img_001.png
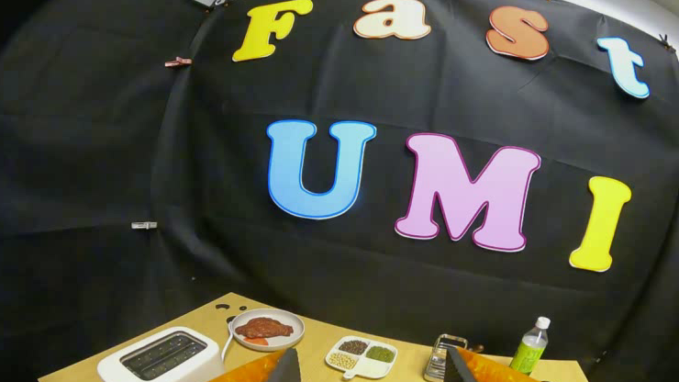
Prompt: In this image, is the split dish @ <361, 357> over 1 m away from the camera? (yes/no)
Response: No.

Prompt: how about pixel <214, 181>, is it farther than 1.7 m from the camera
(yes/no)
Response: No.

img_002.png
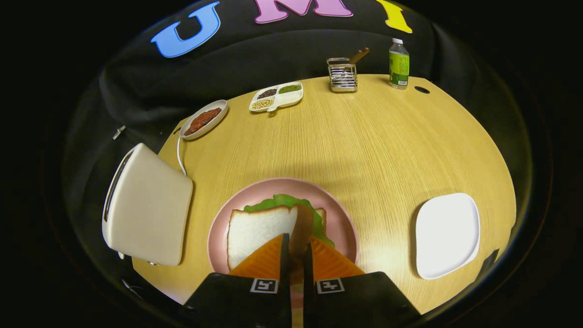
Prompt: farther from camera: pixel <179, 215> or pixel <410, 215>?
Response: Pixel <179, 215>.

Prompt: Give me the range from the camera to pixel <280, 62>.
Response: 0.471 m.

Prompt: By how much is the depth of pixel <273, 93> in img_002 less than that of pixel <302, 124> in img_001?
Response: 0.401 m.

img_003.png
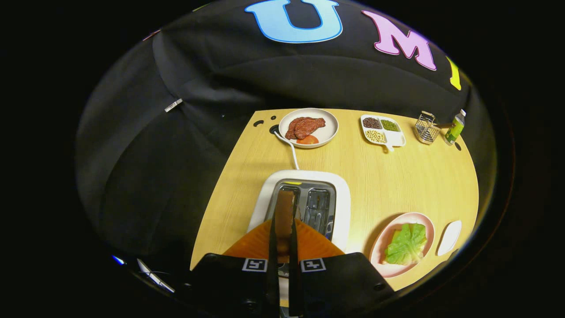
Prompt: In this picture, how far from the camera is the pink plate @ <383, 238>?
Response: 0.221 m.

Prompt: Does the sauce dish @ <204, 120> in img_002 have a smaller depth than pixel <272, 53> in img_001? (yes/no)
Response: Yes.

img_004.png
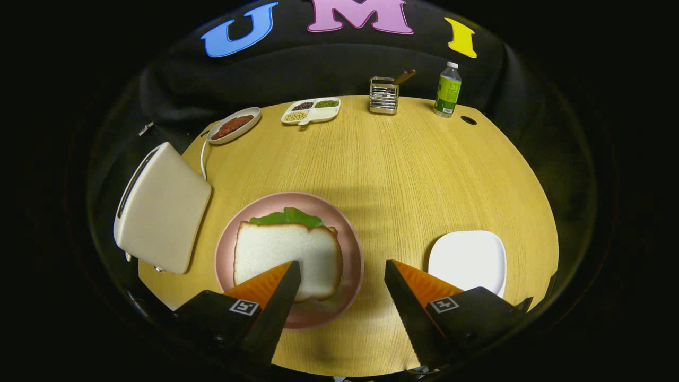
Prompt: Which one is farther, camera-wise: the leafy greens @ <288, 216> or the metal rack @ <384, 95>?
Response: The metal rack.

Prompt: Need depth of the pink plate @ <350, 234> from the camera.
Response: 0.206 m.

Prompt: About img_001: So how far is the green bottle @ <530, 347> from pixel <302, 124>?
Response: 0.867 m.

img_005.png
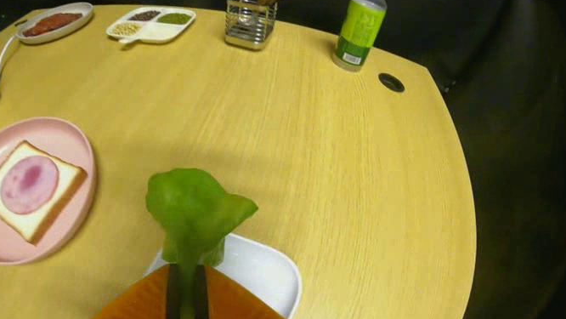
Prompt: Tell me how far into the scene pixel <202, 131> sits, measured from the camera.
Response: 0.334 m.

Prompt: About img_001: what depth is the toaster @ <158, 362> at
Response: 0.313 m.

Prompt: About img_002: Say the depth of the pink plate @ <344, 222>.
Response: 0.176 m.

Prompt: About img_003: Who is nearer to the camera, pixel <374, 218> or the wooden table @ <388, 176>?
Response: Pixel <374, 218>.

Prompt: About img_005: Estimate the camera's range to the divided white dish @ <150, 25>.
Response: 0.437 m.

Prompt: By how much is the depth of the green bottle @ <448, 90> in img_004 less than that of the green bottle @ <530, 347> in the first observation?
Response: 0.139 m.

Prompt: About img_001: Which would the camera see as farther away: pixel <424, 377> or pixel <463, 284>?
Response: Pixel <463, 284>.

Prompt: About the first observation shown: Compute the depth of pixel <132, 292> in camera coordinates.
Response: 0.832 m.

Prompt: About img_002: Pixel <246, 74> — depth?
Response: 0.500 m.

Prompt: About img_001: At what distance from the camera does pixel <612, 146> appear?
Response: 0.570 m.

